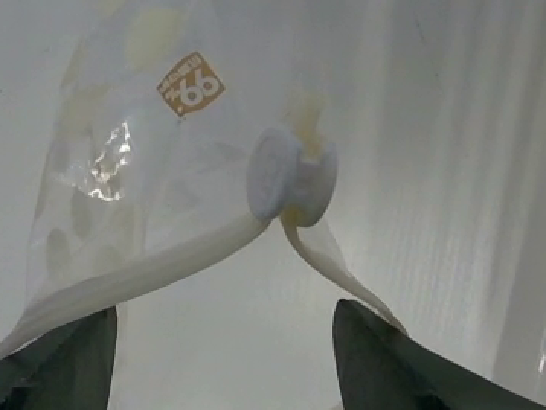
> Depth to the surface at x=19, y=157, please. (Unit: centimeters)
32.8 cm
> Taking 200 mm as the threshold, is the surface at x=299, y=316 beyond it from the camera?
yes
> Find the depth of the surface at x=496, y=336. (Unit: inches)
9.6 in
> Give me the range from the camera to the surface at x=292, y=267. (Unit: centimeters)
27.5 cm
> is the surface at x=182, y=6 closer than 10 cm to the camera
no
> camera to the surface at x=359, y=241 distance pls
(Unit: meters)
0.258 m
